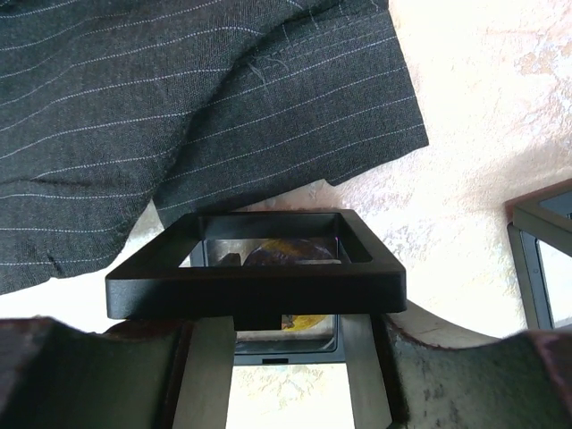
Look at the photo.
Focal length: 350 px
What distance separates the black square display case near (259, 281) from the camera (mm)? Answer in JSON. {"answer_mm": 79}
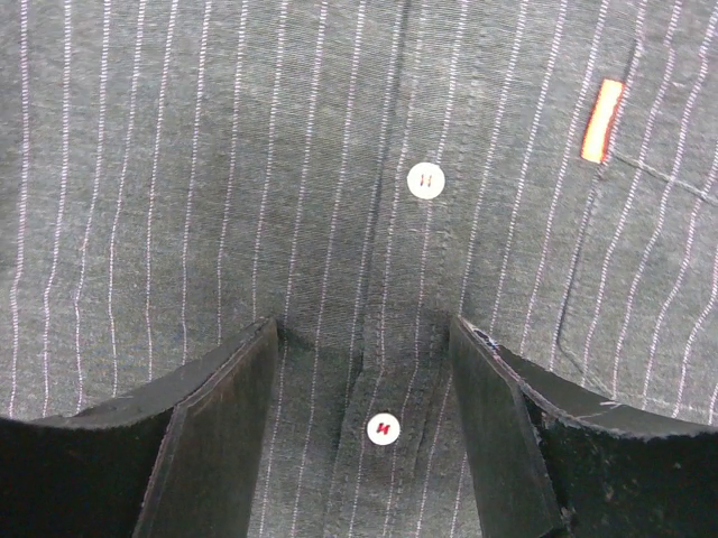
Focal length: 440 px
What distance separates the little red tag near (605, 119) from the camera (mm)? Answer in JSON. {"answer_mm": 138}
